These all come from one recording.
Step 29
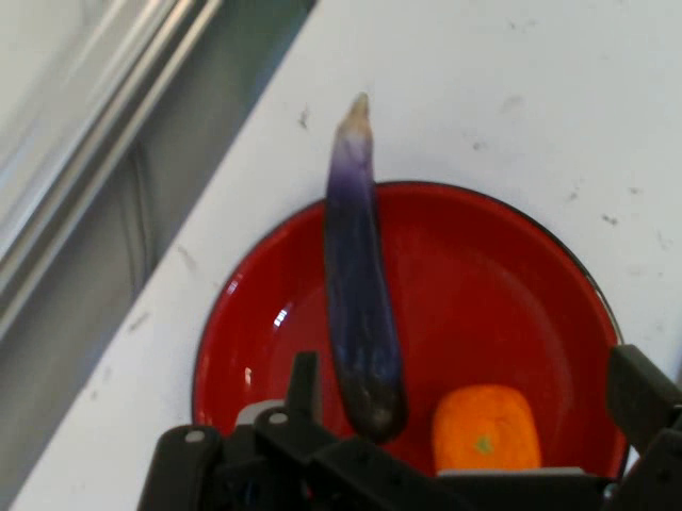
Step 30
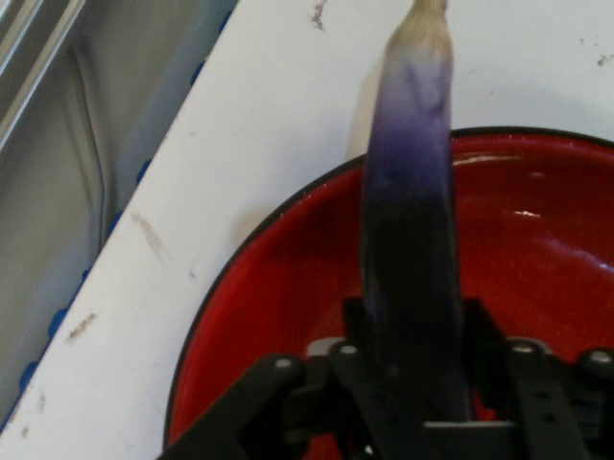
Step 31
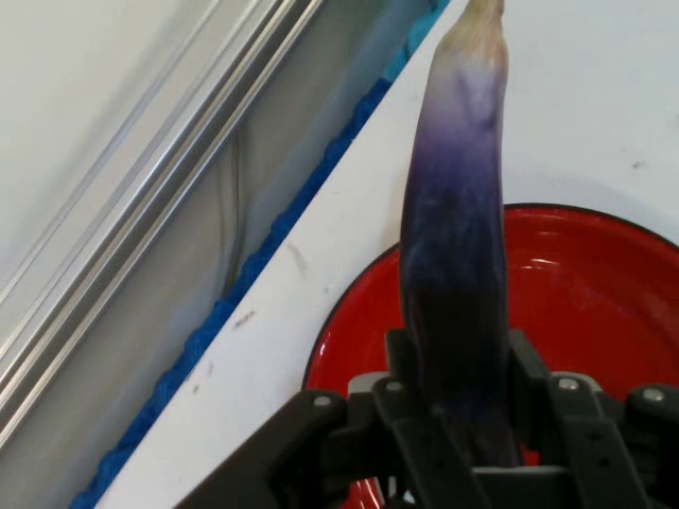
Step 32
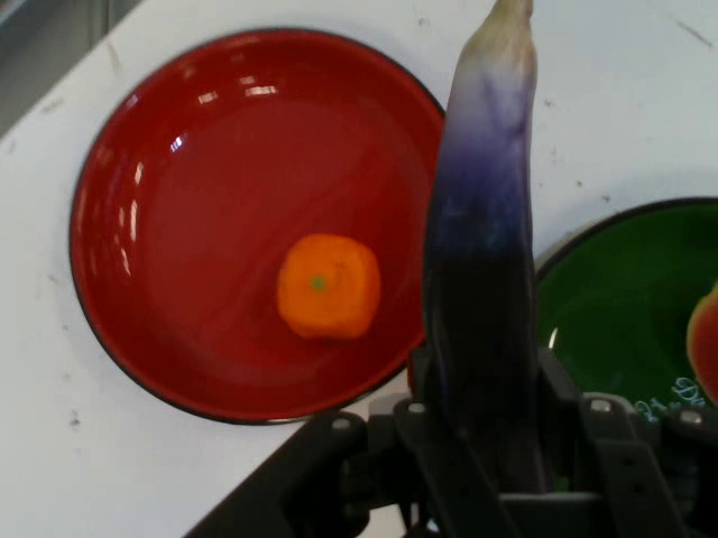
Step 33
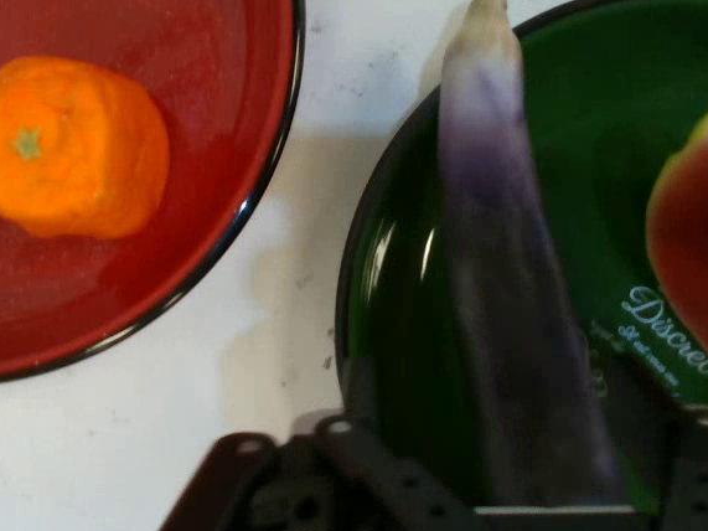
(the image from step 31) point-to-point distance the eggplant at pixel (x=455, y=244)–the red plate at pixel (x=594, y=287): 24.0 cm
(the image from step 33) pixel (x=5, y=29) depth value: 29.3 cm
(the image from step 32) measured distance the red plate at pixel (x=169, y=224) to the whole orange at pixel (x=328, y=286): 13.2 cm
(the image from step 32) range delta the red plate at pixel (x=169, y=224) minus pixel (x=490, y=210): 29.4 cm
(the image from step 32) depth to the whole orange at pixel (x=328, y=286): 37.5 cm
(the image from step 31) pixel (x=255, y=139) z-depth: 70.5 cm
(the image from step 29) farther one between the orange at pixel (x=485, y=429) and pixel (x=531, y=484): the orange at pixel (x=485, y=429)
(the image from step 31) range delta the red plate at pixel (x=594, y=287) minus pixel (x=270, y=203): -44.0 cm
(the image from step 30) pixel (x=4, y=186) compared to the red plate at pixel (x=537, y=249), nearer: the red plate at pixel (x=537, y=249)
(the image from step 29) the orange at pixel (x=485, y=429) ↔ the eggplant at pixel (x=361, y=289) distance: 9.7 cm
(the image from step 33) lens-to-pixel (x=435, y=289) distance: 27.6 cm
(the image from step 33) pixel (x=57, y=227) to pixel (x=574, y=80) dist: 18.3 cm
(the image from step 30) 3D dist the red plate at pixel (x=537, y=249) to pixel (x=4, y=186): 43.6 cm
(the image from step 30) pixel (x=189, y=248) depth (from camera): 26.9 cm
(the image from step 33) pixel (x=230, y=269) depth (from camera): 28.8 cm
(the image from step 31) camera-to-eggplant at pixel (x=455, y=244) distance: 15.1 cm
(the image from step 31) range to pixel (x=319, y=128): 80.0 cm
